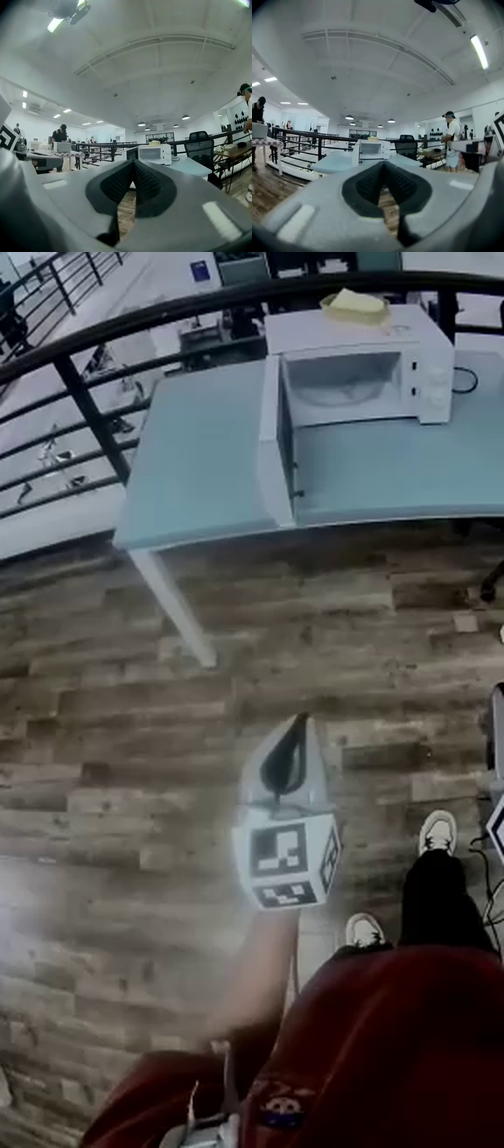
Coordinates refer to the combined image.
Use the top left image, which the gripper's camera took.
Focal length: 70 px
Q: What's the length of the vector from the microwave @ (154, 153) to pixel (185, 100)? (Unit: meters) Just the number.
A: 5.18
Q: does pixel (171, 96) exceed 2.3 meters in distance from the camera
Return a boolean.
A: True
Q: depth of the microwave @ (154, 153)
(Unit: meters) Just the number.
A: 1.05
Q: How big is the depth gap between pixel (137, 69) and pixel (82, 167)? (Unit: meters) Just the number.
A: 0.43
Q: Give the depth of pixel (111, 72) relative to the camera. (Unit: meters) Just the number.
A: 2.80
